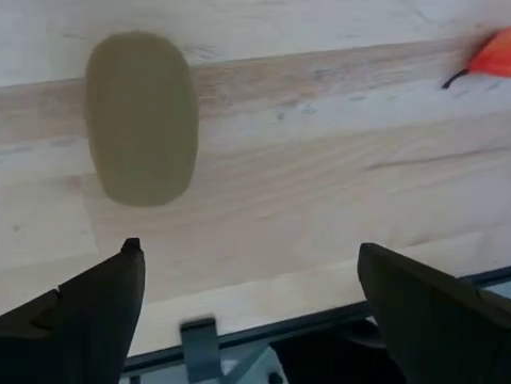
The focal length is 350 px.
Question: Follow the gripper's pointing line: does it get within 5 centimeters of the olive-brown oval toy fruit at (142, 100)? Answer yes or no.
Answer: No

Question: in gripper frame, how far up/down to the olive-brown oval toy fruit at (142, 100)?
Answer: 4.1 centimeters up

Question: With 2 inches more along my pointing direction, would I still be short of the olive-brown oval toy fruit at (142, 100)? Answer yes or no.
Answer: Yes

